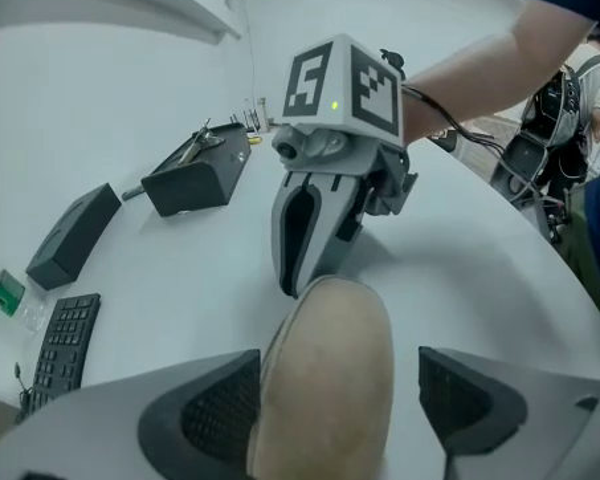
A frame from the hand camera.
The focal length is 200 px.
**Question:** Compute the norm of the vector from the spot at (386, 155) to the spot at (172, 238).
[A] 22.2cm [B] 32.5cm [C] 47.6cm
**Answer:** B

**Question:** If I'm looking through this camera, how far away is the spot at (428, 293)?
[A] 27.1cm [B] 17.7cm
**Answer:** B

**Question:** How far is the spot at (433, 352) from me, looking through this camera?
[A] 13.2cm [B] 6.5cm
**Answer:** B

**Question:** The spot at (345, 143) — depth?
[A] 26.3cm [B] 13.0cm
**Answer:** B

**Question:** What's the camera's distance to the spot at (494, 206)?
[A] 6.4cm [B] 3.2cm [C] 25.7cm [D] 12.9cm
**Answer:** C

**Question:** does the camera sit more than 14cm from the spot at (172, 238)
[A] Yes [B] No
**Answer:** A

